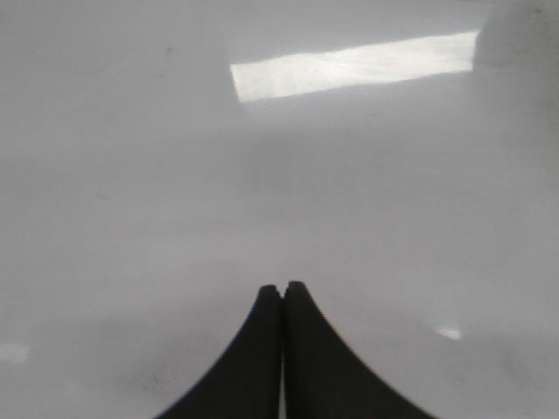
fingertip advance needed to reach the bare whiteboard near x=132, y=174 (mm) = 78
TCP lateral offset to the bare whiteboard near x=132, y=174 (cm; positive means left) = +6
